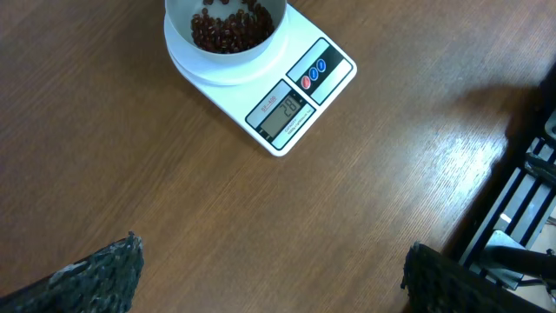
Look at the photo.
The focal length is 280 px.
(1) distance left right from fingers to the scale seen at 274,91, in centimeters?
Solution: Left by 0.4 cm.
(2) how far r the fingers from the display seen at 288,108
1. 25.4 cm 2. 54.3 cm 3. 116.0 cm 4. 247.8 cm
Solution: 1. 25.4 cm
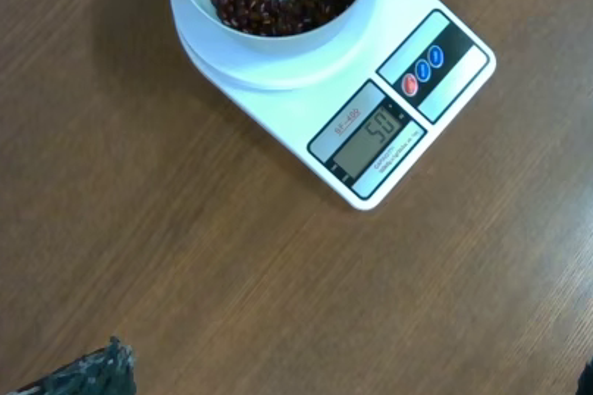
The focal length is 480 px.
(3) distance left right from fingers to the scale seen at 357,100, in centimeters?
Solution: Left by 0.4 cm.
(4) how far r the fingers from the display seen at 377,131
1. 62.6 cm 2. 39.8 cm 3. 25.3 cm
Solution: 3. 25.3 cm
